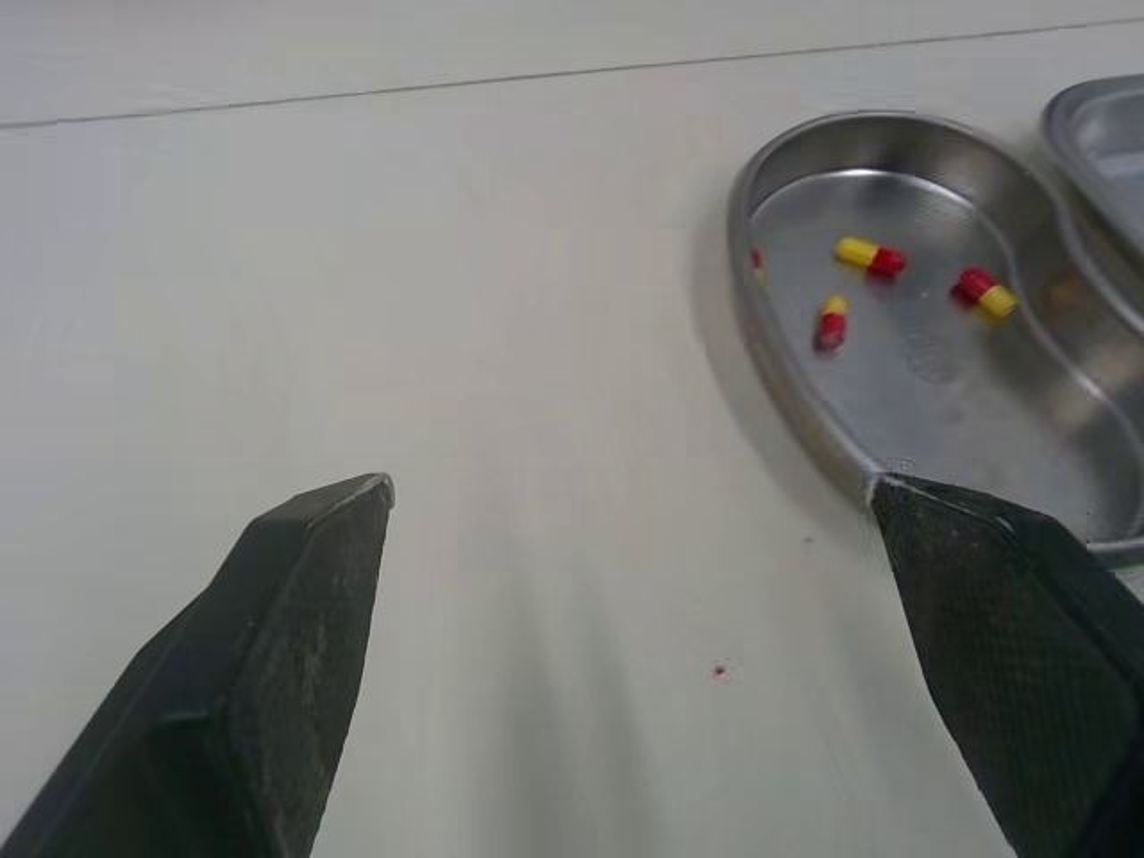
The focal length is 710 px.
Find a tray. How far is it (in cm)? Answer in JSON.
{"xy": [1019, 410], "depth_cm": 21.3}
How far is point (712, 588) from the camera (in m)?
0.179
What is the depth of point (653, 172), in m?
0.270
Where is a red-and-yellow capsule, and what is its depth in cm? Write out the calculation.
Location: (880, 260)
Opposite edges: (838, 245), (903, 269)
Size in the image = sqrt((903 - 838)^2 + (269 - 245)^2) = 69 px
Real size ≈ 2.3 cm
Depth = focal length * real size / size in the image = 710 * 2.3 / 69 = 23.7 cm
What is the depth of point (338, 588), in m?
0.078
